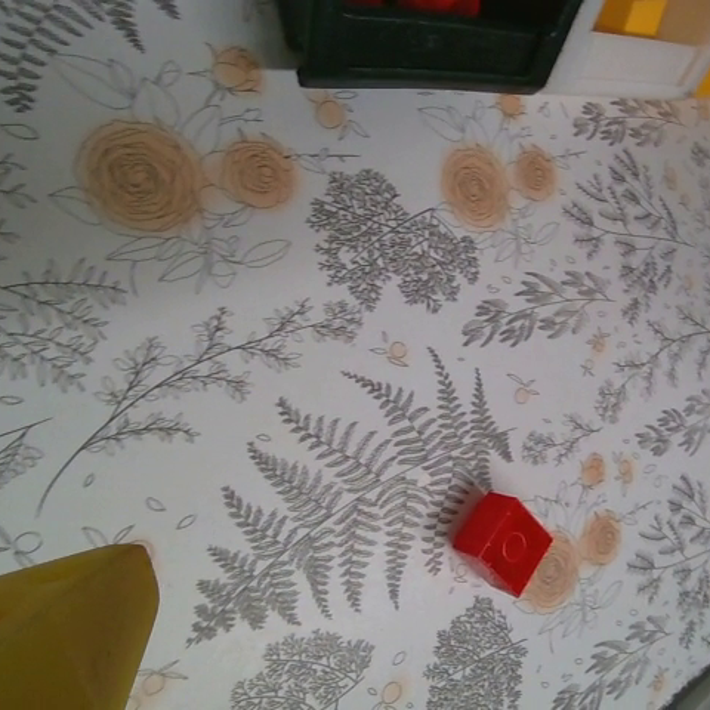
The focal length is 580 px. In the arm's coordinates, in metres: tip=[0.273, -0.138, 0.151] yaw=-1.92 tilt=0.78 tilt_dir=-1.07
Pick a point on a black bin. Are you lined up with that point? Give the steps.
Black bin: pixel (373, 48)
Going straight down, the gripper lands at: (230, 487)
Error right in the image ~ 0.036 m
Error up in the image ~ 0.157 m
Image right, in the arm's axes = (cos(yaw), sin(yaw)) = (cos(-1.92), sin(-1.92)) = (-0.342, -0.940)
Image up, in the arm's axes = (-sin(yaw), cos(yaw)) = (0.940, -0.342)
Move = error right * image right + error up * image up = 0.036 * (-0.342, -0.940) + 0.157 * (0.940, -0.342) = (0.135, -0.088) m
New position = tip + move = (0.273, -0.138) + (0.135, -0.088) = (0.408, -0.226) m
Length of the move = sqrt(0.135**2 + (-0.088)**2) = 0.161 m
Lined up (within 0.02 m)? 0.161 >= 0.02, so no
